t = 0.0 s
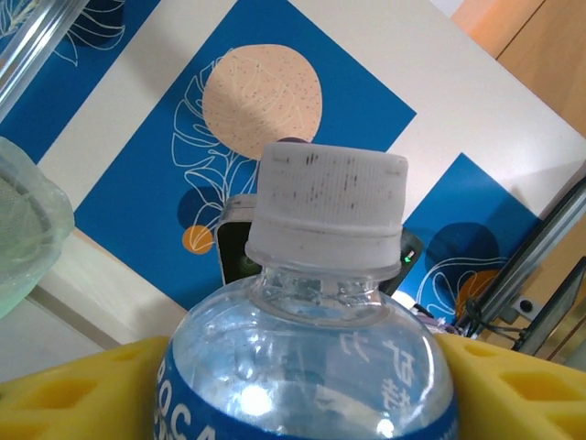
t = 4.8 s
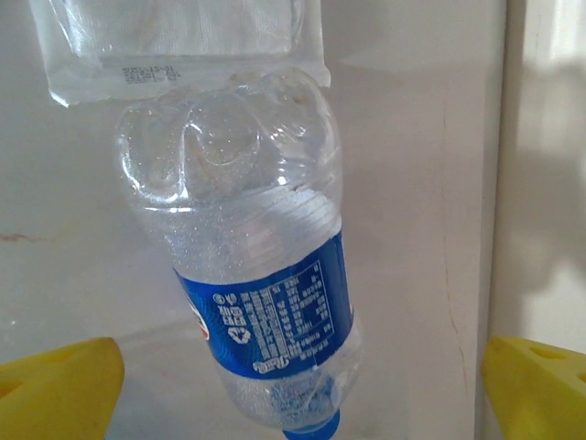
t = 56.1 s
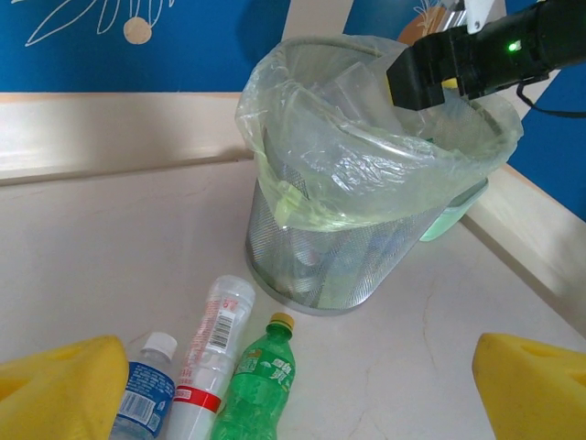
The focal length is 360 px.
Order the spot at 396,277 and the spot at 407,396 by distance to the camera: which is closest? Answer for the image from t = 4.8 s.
The spot at 396,277.
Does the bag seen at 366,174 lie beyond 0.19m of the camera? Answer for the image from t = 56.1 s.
Yep.
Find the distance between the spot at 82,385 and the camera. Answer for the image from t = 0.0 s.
0.071m.
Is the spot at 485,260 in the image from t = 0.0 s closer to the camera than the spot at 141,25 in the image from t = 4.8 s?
Nope.
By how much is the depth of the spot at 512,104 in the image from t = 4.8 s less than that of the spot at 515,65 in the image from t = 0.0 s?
0.689m.
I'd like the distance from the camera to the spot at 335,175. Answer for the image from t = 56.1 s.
0.305m.
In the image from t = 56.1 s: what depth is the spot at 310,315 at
0.490m.
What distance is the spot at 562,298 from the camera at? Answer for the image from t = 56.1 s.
0.690m.
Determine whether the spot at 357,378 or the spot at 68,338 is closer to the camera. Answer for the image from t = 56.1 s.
The spot at 68,338.
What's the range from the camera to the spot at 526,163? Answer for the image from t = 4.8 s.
0.225m.
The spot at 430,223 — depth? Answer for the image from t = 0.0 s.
0.749m.
